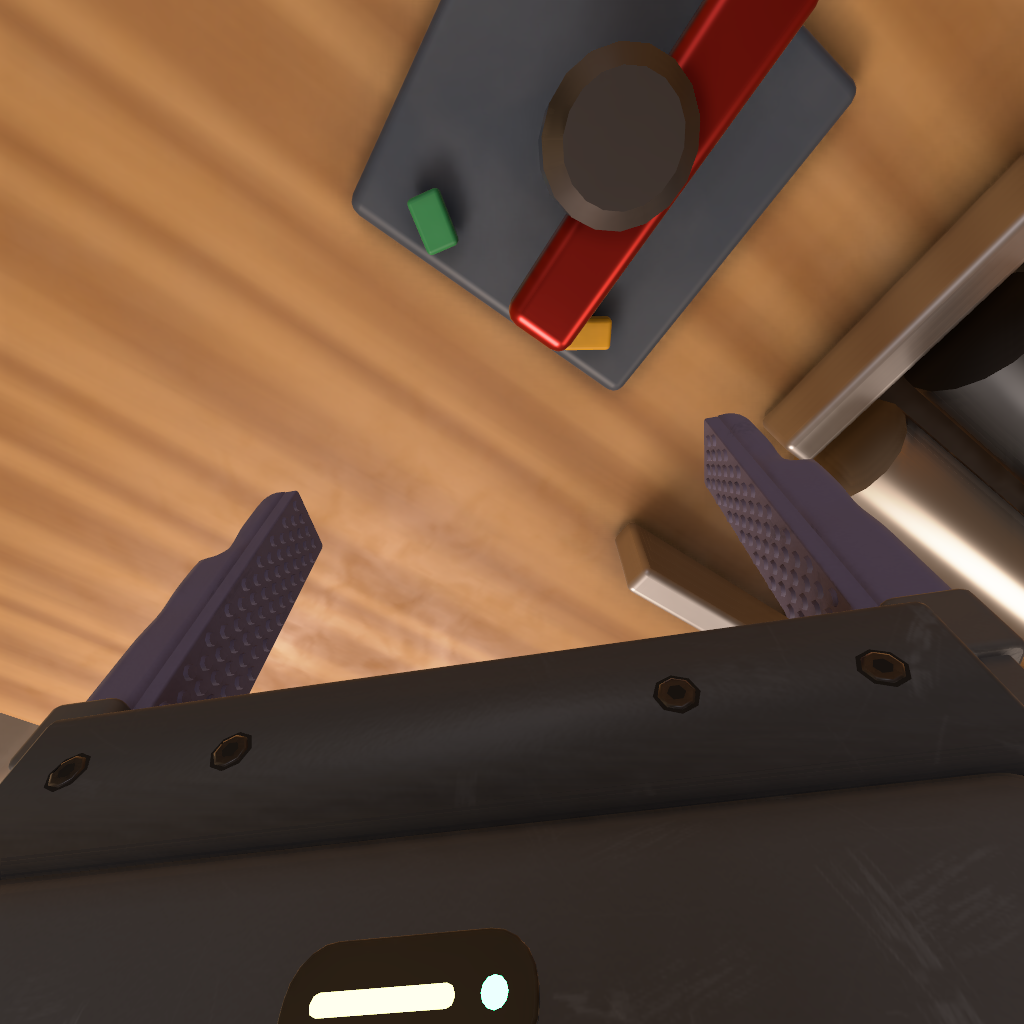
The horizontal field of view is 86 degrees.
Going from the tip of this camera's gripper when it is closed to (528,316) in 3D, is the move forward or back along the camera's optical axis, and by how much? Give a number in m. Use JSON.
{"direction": "forward", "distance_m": 0.050}

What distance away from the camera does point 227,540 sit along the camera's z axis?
1.109 feet

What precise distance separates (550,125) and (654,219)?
1.84 inches

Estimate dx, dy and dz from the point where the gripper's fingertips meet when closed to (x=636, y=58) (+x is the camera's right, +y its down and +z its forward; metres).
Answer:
(0.038, -0.119, 0.000)

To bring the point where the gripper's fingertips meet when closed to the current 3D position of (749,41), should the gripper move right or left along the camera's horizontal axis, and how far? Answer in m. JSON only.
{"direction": "right", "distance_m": 0.073}

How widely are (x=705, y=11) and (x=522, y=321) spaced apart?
4.00 inches

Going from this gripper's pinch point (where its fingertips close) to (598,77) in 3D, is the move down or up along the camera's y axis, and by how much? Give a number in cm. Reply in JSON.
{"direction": "up", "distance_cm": 11.4}

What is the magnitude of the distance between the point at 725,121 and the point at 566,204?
5.6 cm

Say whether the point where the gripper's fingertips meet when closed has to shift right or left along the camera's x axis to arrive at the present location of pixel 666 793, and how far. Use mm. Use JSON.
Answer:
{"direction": "right", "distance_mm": 17}

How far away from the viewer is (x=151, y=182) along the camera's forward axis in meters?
0.238

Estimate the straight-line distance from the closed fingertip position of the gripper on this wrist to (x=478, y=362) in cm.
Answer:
14.5

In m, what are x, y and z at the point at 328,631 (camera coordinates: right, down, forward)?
(-0.127, 0.083, 0.378)

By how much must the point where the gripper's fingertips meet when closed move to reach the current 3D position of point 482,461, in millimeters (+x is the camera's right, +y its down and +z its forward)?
(-13, -21, 157)

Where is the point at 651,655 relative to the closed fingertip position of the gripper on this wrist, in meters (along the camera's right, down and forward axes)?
(0.019, 0.024, -0.090)

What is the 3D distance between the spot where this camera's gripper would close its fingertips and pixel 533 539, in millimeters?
187

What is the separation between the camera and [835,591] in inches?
3.33

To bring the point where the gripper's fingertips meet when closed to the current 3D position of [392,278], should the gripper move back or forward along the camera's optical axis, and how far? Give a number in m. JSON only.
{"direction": "forward", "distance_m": 0.106}

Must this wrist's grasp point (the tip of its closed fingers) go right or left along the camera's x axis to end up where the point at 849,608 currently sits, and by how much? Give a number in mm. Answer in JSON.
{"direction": "right", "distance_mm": 53}

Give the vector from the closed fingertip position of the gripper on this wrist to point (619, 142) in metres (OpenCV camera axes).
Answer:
(0.035, -0.101, 0.008)

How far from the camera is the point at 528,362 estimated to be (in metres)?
0.280
